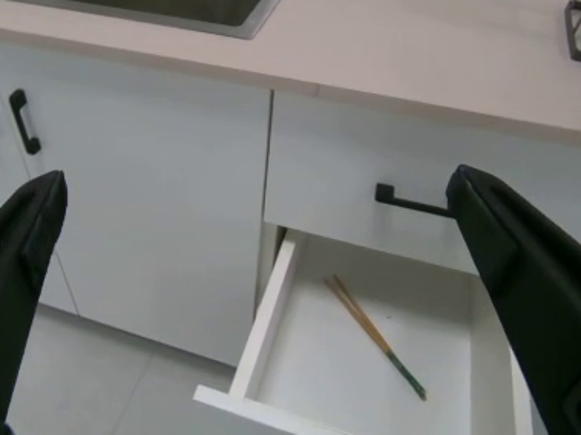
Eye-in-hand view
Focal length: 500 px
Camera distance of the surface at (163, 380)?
The distance from the camera to the surface at (163, 380) is 102.8 cm.
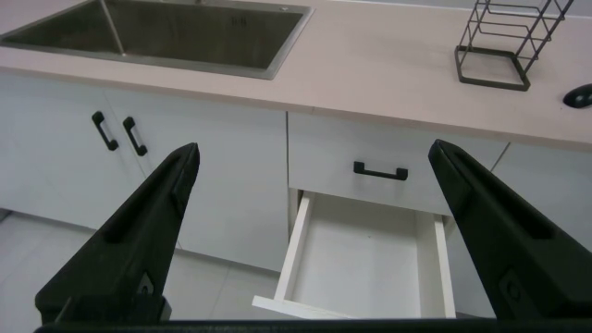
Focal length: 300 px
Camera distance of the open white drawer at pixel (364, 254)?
The distance from the camera to the open white drawer at pixel (364, 254) is 76.6 cm.
